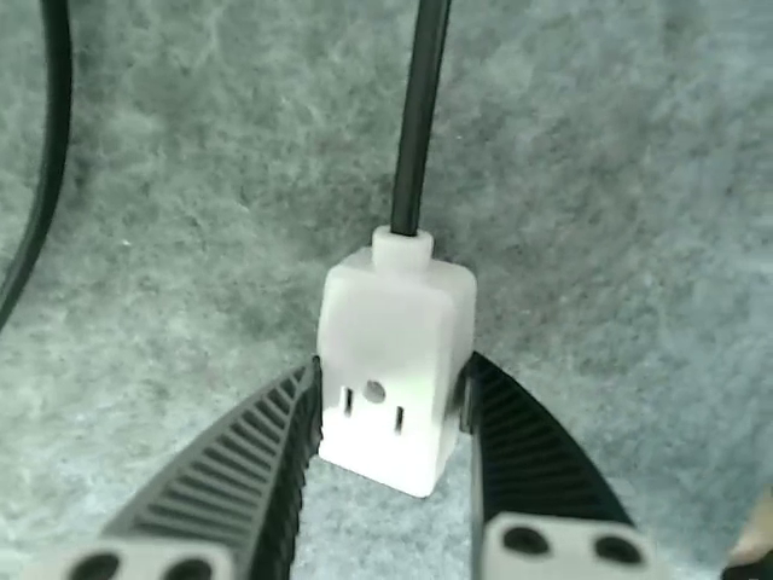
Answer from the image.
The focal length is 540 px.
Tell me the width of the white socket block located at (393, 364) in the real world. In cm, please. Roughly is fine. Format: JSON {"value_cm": 3}
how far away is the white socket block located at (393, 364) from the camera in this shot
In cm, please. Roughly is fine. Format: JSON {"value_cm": 11}
